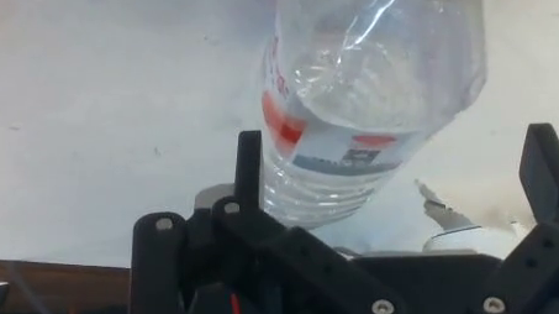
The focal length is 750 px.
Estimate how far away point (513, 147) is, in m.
0.51
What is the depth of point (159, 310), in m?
0.15
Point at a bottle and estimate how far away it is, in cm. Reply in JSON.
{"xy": [372, 64], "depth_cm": 21.1}
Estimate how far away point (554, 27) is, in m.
0.33
